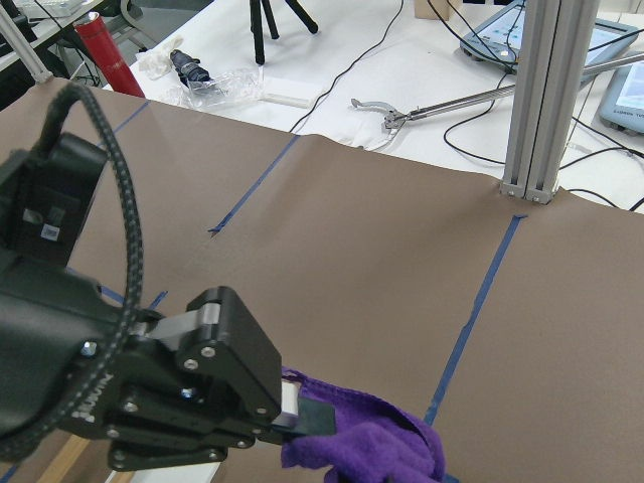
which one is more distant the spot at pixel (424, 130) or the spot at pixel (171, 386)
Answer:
the spot at pixel (424, 130)
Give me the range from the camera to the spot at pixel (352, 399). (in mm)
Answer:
about 325 millimeters
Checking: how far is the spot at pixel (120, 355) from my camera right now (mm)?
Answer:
about 199 millimeters
